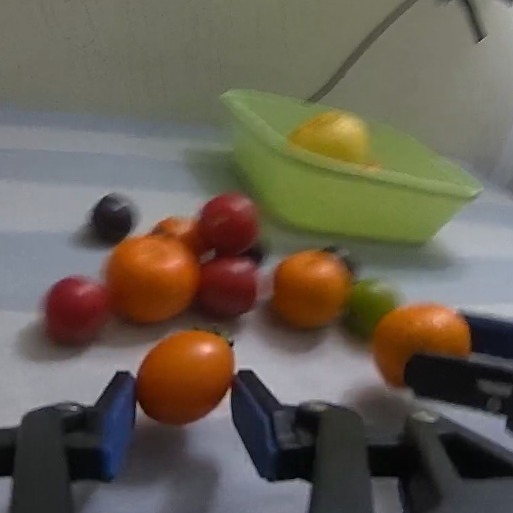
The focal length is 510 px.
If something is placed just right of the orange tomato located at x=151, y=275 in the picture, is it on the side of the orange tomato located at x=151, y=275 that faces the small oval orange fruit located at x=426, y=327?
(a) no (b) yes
b

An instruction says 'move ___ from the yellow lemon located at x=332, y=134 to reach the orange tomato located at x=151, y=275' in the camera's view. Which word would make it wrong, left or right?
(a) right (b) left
a

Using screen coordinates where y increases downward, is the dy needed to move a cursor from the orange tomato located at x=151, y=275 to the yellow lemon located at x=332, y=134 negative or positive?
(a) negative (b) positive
a

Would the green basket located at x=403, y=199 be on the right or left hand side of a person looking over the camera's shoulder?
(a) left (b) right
b

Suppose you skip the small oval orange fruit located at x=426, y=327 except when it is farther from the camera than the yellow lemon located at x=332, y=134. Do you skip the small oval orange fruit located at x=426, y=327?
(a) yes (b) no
a

